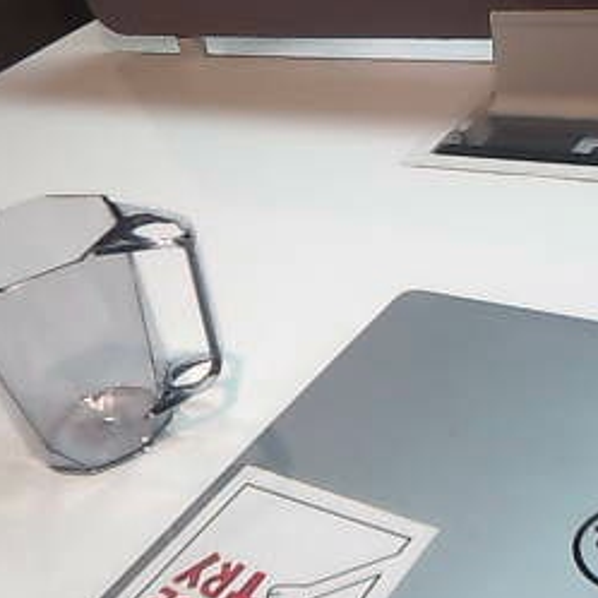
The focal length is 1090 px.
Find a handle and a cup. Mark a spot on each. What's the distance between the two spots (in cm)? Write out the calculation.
Handle: pixel (138, 231), depth ≈ 45.4 cm
Cup: pixel (42, 286), depth ≈ 42.5 cm
Offset in the image plane ≈ 4.0 cm
Depth offset = 45.4 − 42.5 = 2.9 cm
Straight-line distance = √(offset in the image plane² + depth offset²) = √(4.0² + 2.9²) = 4.9 cm
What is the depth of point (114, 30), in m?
0.973
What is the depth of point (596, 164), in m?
0.621
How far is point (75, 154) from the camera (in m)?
0.808
